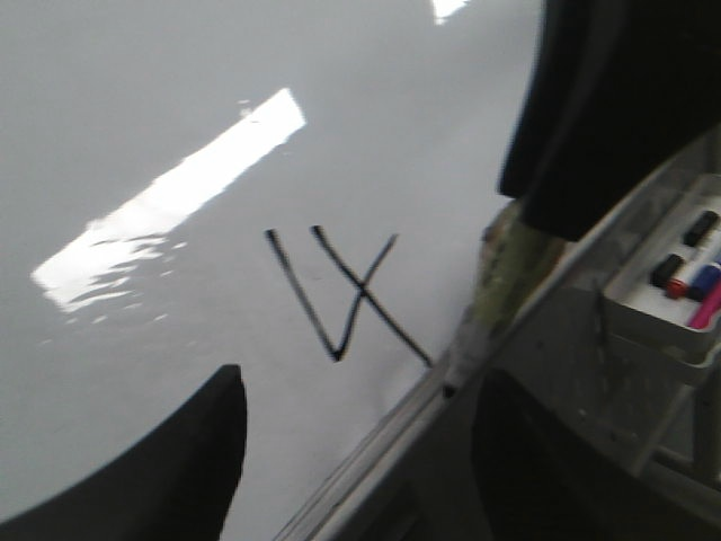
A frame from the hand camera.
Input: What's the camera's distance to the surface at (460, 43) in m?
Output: approximately 0.361 meters
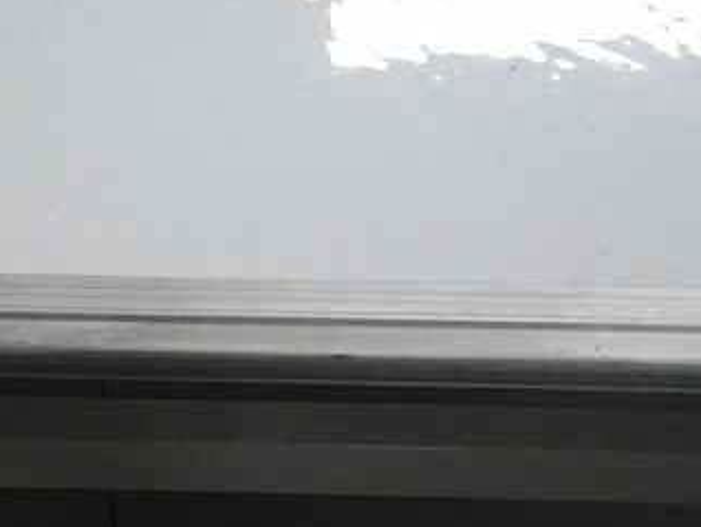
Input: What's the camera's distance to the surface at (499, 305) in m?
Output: approximately 0.244 meters
